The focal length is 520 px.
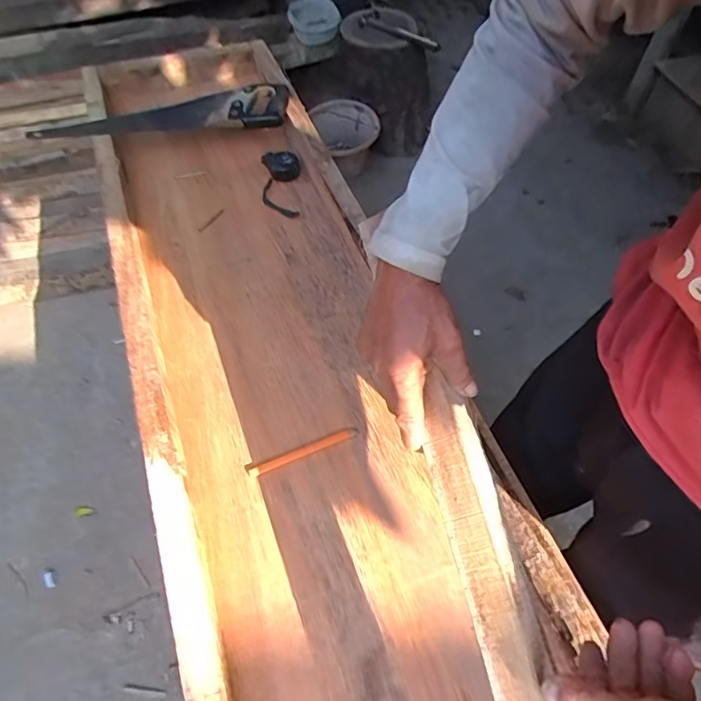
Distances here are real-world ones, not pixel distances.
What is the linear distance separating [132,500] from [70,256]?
30.08 inches

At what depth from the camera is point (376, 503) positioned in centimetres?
65.9

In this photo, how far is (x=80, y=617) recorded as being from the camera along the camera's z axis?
1038 millimetres

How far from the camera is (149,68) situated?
3.840 ft

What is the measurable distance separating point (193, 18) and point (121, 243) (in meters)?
1.391

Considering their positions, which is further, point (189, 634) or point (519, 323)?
point (519, 323)

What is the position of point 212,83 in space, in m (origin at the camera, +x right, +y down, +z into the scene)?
(-0.321, -0.620, 1.200)

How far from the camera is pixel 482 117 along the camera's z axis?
40.4cm

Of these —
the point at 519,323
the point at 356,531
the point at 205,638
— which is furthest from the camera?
the point at 519,323

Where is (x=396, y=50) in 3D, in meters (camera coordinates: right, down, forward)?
(0.149, -0.970, 1.678)

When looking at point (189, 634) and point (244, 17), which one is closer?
point (189, 634)

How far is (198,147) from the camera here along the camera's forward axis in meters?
1.000

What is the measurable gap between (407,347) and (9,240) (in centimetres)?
151.5

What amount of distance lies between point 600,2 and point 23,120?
1809 mm

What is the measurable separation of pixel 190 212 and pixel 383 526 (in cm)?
66.0

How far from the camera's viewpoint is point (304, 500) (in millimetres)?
656

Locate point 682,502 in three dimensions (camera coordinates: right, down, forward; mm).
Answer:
(267, 123, 418)

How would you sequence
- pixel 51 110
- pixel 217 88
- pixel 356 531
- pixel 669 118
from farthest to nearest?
1. pixel 669 118
2. pixel 51 110
3. pixel 217 88
4. pixel 356 531

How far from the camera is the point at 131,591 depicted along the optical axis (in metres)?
1.061

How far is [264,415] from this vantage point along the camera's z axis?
71.8 centimetres

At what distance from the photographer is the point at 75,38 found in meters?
1.826

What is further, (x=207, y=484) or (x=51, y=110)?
(x=51, y=110)

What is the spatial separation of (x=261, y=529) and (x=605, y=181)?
5.815 ft
